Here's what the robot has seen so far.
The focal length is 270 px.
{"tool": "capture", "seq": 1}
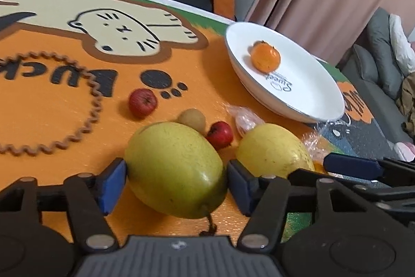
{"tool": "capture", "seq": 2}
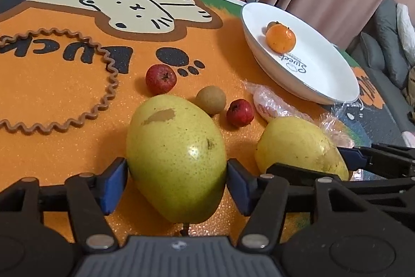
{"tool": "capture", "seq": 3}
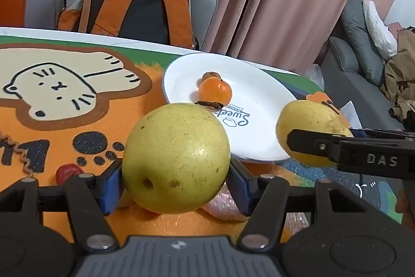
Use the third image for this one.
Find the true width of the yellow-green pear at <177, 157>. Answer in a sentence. That'd be about 5.4 centimetres.
